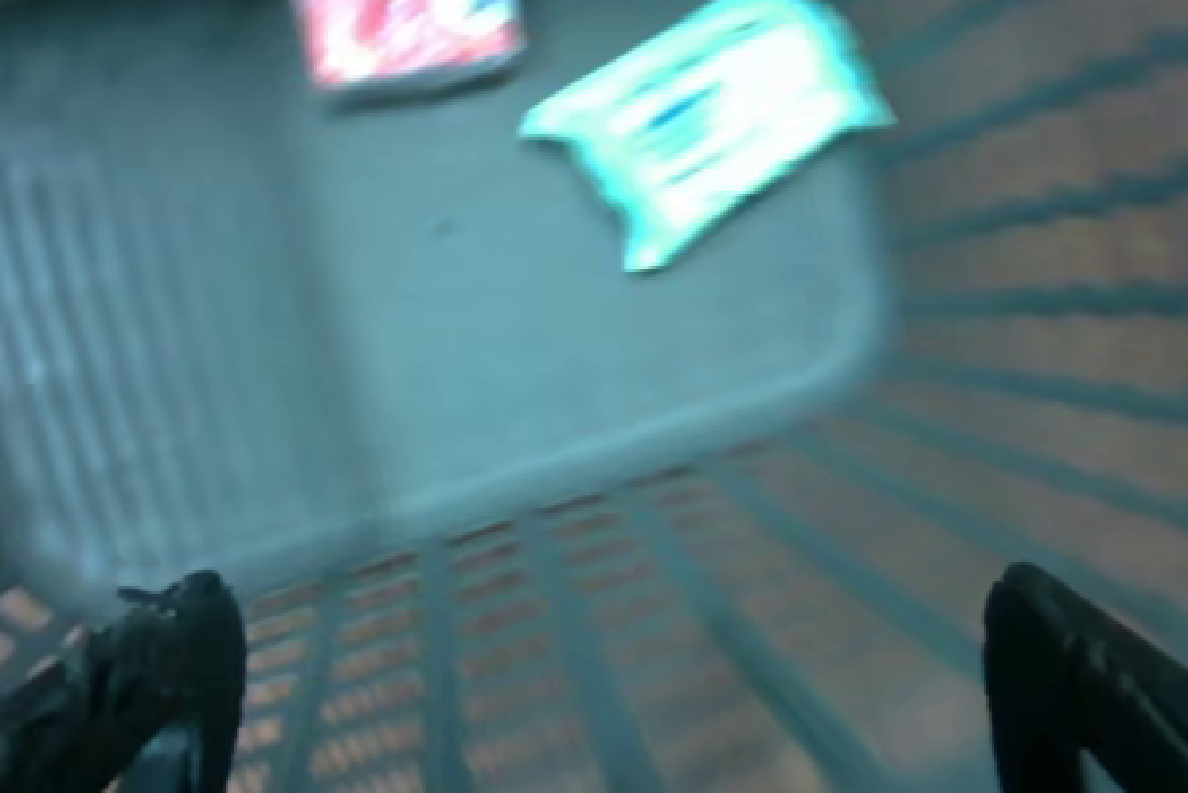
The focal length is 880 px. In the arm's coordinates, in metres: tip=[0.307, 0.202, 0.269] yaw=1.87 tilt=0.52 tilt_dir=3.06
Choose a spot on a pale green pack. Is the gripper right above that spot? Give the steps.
Pale green pack: pixel (692, 122)
Where the gripper would land: (497, 413)
Error right in the picture ≈ 0.073 m
Error up in the picture ≈ 0.114 m
Picture right, in the arm's axes = (cos(yaw), sin(yaw)) = (cos(1.87), sin(1.87)) = (-0.295, 0.956)
Picture up, in the arm's axes = (-sin(yaw), cos(yaw)) = (-0.956, -0.295)
Move = error right × picture right + error up × picture up = 0.073 × (-0.295, 0.956) + 0.114 × (-0.956, -0.295) = (-0.131, 0.036) m
Goal = tip + move = (0.307, 0.202) + (-0.131, 0.036) = (0.176, 0.238) m
Length of the move = √((-0.131)² + 0.036²) = 0.136 m
Lined up (within 0.02 m)? 0.136 ≥ 0.02, so no
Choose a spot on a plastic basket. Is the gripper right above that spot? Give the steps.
Plastic basket: pixel (1132, 380)
Where the gripper would land: (497, 413)
Error right in the picture ≈ 0.177 m
Error up in the picture ≈ 0.019 m
Picture right, in the arm's axes = (cos(yaw), sin(yaw)) = (cos(1.87), sin(1.87)) = (-0.295, 0.956)
Picture up, in the arm's axes = (-sin(yaw), cos(yaw)) = (-0.956, -0.295)
Move = error right × picture right + error up × picture up = 0.177 × (-0.295, 0.956) + 0.019 × (-0.956, -0.295) = (-0.070, 0.164) m
Goal = tip + move = (0.307, 0.202) + (-0.070, 0.164) = (0.237, 0.366) m
Length of the move = √((-0.070)² + 0.164²) = 0.178 m
Lined up (within 0.02 m)? 0.178 ≥ 0.02, so no
